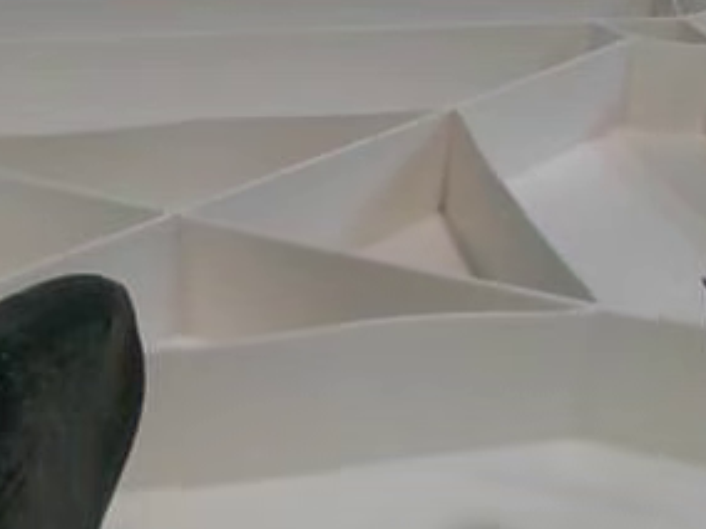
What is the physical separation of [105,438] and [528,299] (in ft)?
0.44

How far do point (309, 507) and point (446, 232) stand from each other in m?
0.12

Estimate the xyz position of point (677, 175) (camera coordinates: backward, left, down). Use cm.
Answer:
(-34.2, -11.0, -3.1)

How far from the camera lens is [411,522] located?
0.640ft

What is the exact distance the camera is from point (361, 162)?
0.909ft

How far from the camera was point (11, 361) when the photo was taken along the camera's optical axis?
0.252ft

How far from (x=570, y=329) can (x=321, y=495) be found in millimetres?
60

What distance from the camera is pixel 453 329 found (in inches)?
8.01

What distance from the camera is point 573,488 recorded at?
0.21 m

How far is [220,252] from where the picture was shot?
8.66 inches

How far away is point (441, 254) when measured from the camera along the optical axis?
28.6 centimetres

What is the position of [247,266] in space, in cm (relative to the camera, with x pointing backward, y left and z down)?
(-22.2, 2.3, 0.0)

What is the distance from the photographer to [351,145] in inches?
10.81

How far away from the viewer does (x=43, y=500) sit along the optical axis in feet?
0.25

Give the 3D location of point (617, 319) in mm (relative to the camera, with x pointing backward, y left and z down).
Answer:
(-208, -54, 11)
